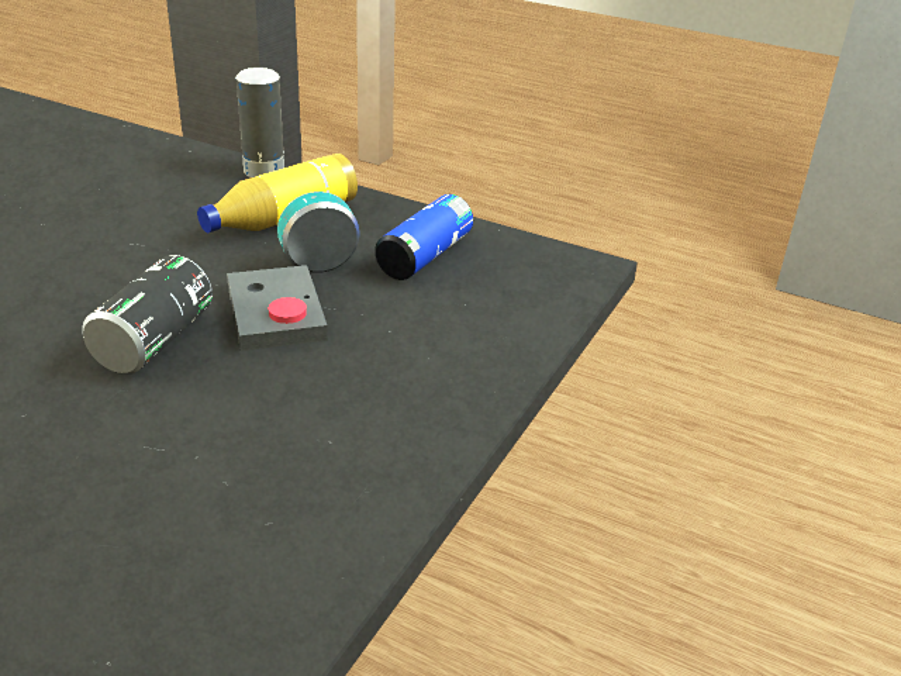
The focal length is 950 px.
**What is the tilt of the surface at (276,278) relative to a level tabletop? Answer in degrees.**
0

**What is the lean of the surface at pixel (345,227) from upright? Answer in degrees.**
0

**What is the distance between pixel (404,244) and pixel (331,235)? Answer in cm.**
8.1

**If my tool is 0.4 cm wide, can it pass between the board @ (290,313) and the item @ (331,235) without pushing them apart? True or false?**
True.

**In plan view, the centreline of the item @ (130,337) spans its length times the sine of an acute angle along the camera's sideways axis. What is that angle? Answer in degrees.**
18

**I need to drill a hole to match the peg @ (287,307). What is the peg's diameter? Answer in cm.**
3.7

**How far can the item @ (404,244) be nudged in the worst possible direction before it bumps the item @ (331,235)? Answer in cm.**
2.1

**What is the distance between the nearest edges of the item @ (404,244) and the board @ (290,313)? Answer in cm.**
7.5

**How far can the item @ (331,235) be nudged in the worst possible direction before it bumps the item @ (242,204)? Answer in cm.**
6.2

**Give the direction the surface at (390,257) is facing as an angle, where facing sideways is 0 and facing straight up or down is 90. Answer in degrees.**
0

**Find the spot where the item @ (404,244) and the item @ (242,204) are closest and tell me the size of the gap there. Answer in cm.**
10.7

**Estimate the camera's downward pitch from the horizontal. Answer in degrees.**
34

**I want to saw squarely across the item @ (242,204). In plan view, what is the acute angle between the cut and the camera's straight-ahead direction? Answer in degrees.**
42

